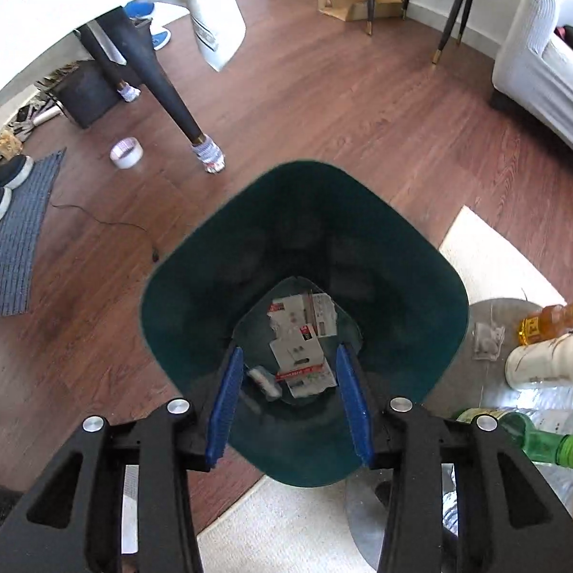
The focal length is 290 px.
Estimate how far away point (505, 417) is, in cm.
20.7
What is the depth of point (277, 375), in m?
0.441
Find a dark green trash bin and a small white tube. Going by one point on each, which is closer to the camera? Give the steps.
Dark green trash bin: pixel (204, 257), depth ≈ 26.2 cm
Small white tube: pixel (264, 382), depth ≈ 42.1 cm
Depths: 26.2 < 42.1
Closer: dark green trash bin
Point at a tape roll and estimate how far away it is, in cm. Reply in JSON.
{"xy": [126, 152], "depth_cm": 63.1}
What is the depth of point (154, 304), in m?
0.222
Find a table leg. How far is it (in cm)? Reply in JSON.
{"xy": [175, 104], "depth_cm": 43.3}
